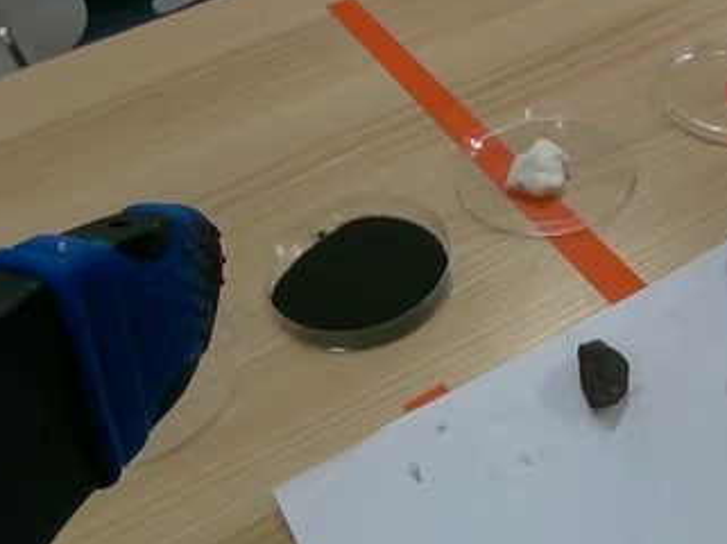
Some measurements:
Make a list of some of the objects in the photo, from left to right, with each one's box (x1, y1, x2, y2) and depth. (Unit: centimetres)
1. petri dish: [131, 288, 242, 467], 38.0 cm
2. petri dish: [267, 195, 451, 351], 42.0 cm
3. black powder: [272, 215, 448, 333], 41.9 cm
4. petri dish: [453, 111, 636, 236], 46.1 cm
5. white powder chunk: [507, 138, 571, 197], 44.4 cm
6. dark brown rock: [578, 340, 630, 410], 35.2 cm

